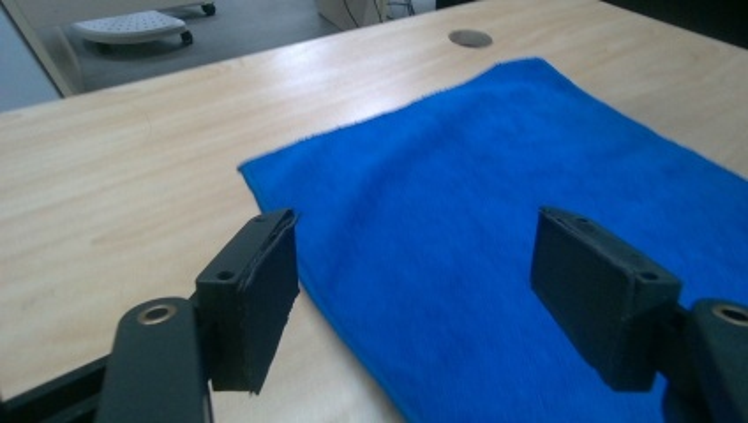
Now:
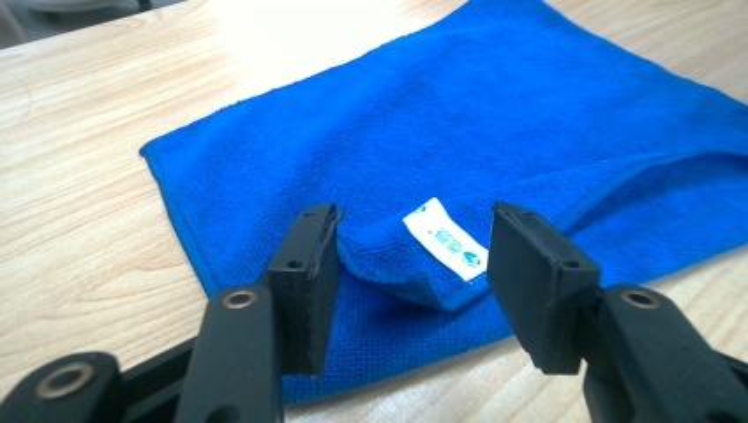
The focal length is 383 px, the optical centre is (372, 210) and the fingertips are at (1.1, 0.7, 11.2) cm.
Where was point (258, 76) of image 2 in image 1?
[325, 117]
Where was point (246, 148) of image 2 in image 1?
[320, 172]
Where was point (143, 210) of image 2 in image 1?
[245, 212]
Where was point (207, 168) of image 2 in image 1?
[292, 184]
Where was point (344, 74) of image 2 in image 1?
[394, 119]
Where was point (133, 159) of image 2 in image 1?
[233, 174]
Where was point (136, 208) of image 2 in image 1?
[240, 210]
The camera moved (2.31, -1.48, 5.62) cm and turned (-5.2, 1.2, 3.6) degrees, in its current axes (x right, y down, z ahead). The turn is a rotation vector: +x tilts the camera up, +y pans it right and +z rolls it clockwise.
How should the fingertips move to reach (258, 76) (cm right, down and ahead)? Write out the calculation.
Same point in image 1: (325, 117)
Lens distortion: small
Without the rotation = (325, 117) rotated by (5.2, -1.2, -3.6) degrees = (308, 82)
Shift in x = 308 - 258 = 50 px
Pixels from centre = 308 - 372 = -64 px
Depth = (focal length * move right - pixels from centre * move ahead) / shift = (383 * 2.31 - (-64) * 5.62) / 50 = (884.73 - (-359.68)) / 50 = 1244.41 / 50 = 24.9 cm
Right of the camera = (x - centre x) * depth / focal length = (258 - 372) * 24.9 / 383 = -7.4 cm
Down from the camera = (y - centre y) * depth / focal length = (76 - 210) * 24.9 / 383 = -8.7 cm
Offset = (right, down, depth) - fingertips = (-7.4, -8.7, 24.9) - (1.1, 0.7, 11.2) = (-8.5, -9.4, 13.7) cm
Is that point where the fingertips would close? no
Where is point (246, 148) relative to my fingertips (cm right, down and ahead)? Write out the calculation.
Same point in image 1: (320, 172)
Lens distortion: small
Without the rotation = (320, 172) rotated by (5.2, -1.2, -3.6) degrees = (308, 140)
Shift in x = 308 - 246 = 62 px
Pixels from centre = 308 - 372 = -64 px
Depth = (focal length * move right - pixels from centre * move ahead) / shift = (383 * 2.31 - (-64) * 5.62) / 62 = (884.73 - (-359.68)) / 62 = 1244.41 / 62 = 20.1 cm
Right of the camera = (x - centre x) * depth / focal length = (246 - 372) * 20.1 / 383 = -6.6 cm
Down from the camera = (y - centre y) * depth / focal length = (148 - 210) * 20.1 / 383 = -3.3 cm
Offset = (right, down, depth) - fingertips = (-6.6, -3.3, 20.1) - (1.1, 0.7, 11.2) = (-7.7, -4.0, 8.9) cm
Is that point where the fingertips would close? no
